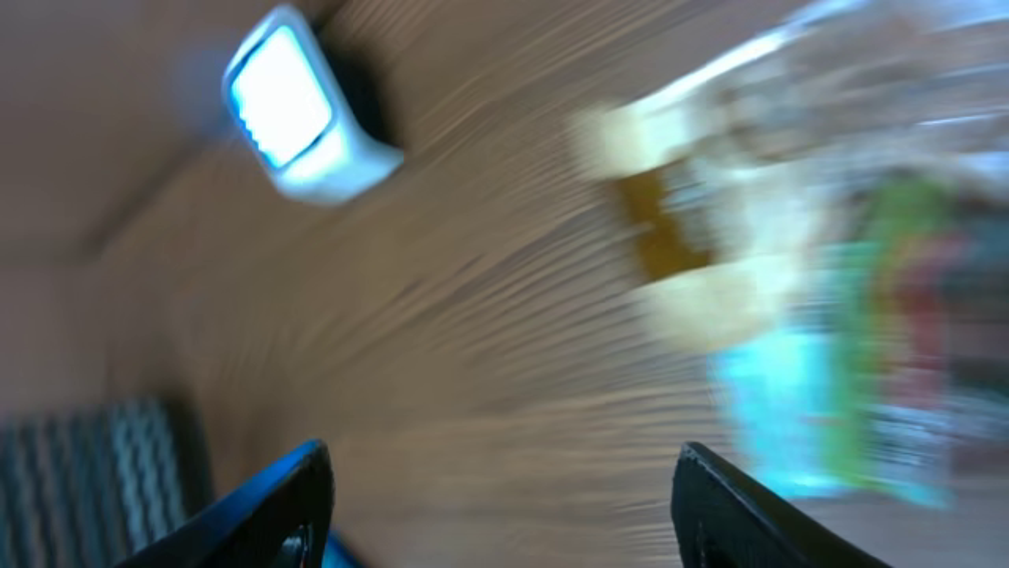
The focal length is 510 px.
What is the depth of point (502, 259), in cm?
38.0
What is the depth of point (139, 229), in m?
0.749
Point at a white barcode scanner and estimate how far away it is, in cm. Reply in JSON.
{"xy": [300, 115], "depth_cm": 39.0}
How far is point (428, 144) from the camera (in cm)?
41.1
